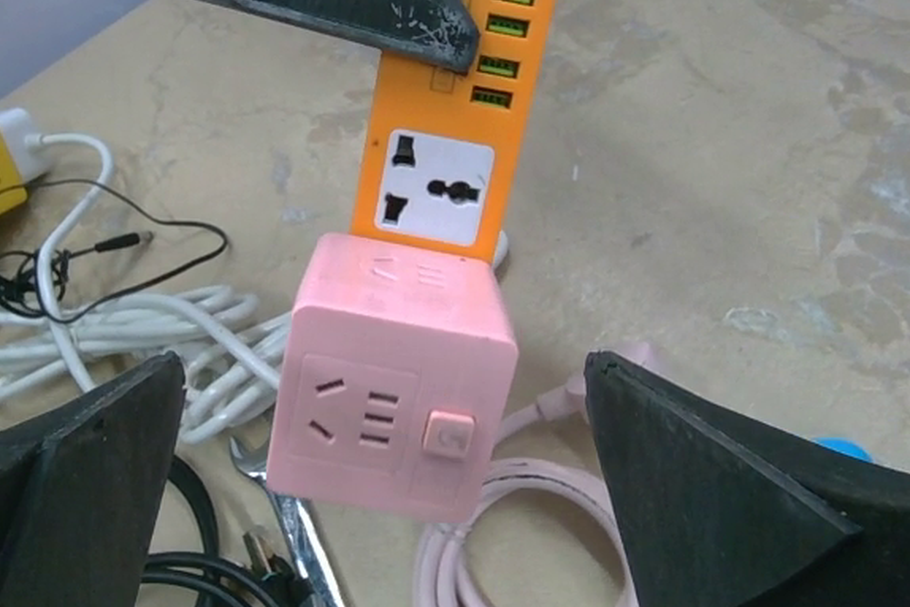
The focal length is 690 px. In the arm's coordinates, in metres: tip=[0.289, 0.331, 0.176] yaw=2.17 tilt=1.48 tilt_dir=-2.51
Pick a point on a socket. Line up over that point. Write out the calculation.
Socket: pixel (438, 168)
Where the gripper would land: (427, 425)
Error right in the picture: about 0.008 m
Error up in the picture: about 0.081 m
Picture right, in the arm's axes = (cos(yaw), sin(yaw)) = (cos(2.17), sin(2.17)) = (-0.564, 0.826)
Picture up, in the arm's axes = (-sin(yaw), cos(yaw)) = (-0.826, -0.564)
Move = error right * picture right + error up * picture up = 0.008 * (-0.564, 0.826) + 0.081 * (-0.826, -0.564) = (-0.071, -0.039) m
Target = tip + move = (0.289, 0.331) + (-0.071, -0.039) = (0.218, 0.292) m
Distance to move = sqrt((-0.071)^2 + (-0.039)^2) = 0.081 m
Lined up to begin with (within 0.02 m)? 0.081 >= 0.02, so no
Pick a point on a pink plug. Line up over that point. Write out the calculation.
Pink plug: pixel (401, 343)
Where the gripper would land: (427, 425)
Error right in the picture: about -0.002 m
Error up in the picture: about 0.015 m
Picture right, in the arm's axes = (cos(yaw), sin(yaw)) = (cos(2.17), sin(2.17)) = (-0.564, 0.826)
Picture up, in the arm's axes = (-sin(yaw), cos(yaw)) = (-0.826, -0.564)
Move = error right * picture right + error up * picture up = -0.002 * (-0.564, 0.826) + 0.015 * (-0.826, -0.564) = (-0.011, -0.010) m
Target = tip + move = (0.289, 0.331) + (-0.011, -0.010) = (0.278, 0.321) m
Distance to move = sqrt((-0.011)^2 + (-0.010)^2) = 0.015 m
Lined up to begin with (within 0.02 m)? 0.015 < 0.02, so yes
